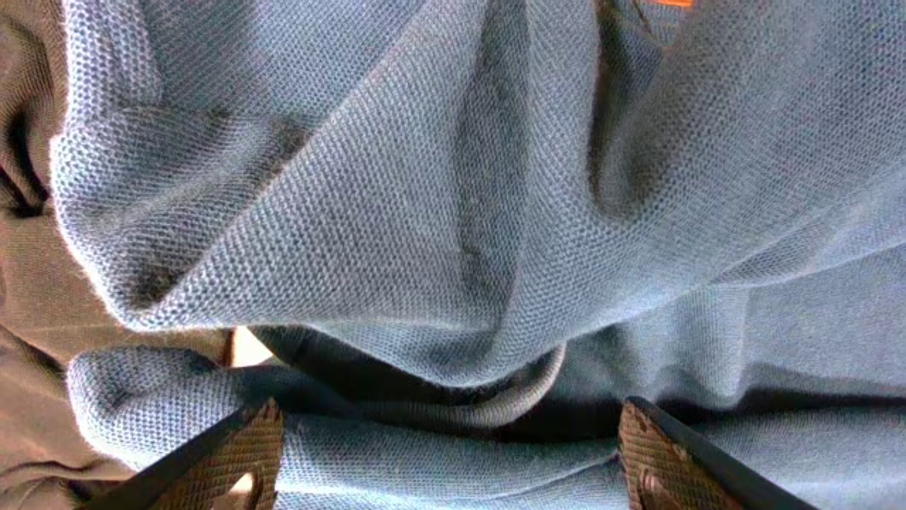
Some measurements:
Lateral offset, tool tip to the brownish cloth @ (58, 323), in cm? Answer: Left 13.4 cm.
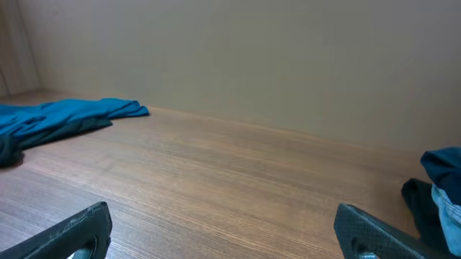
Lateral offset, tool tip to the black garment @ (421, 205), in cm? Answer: Right 29.2 cm.
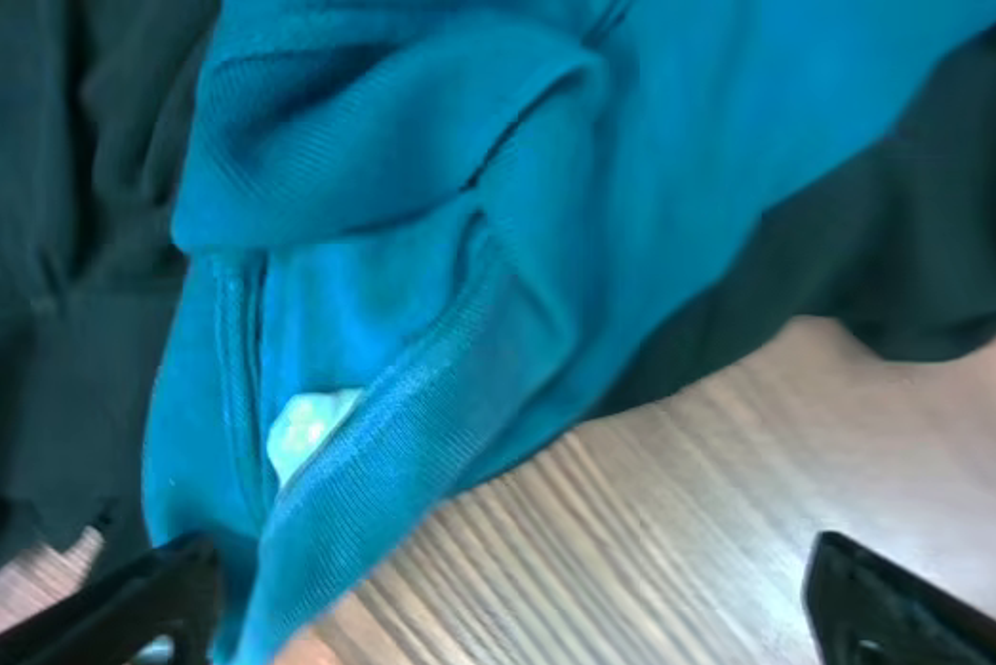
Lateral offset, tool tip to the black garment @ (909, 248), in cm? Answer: Right 10.7 cm.
